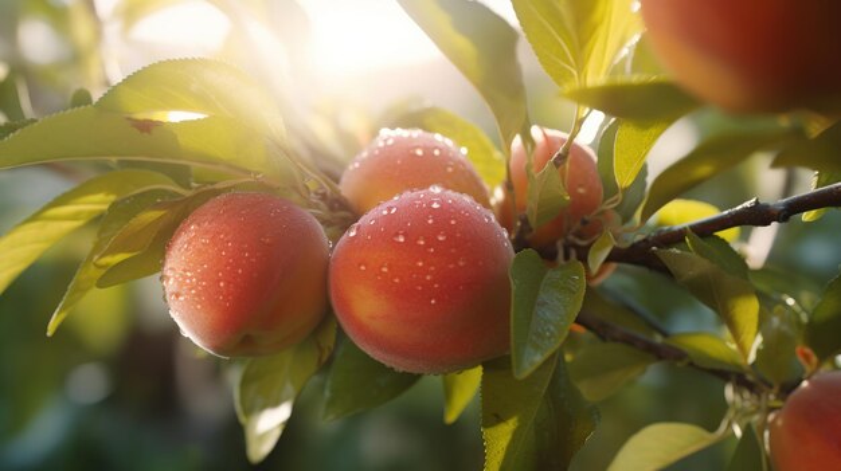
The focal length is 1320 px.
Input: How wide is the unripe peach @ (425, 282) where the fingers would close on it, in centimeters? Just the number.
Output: 6.3
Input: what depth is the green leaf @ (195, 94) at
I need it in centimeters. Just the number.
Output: 45.7
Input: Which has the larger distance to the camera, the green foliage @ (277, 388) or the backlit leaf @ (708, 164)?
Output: green foliage
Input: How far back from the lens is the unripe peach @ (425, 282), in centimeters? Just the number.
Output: 44.1
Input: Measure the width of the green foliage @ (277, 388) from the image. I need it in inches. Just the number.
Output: 1.0
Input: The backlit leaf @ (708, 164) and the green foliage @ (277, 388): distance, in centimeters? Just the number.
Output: 22.3
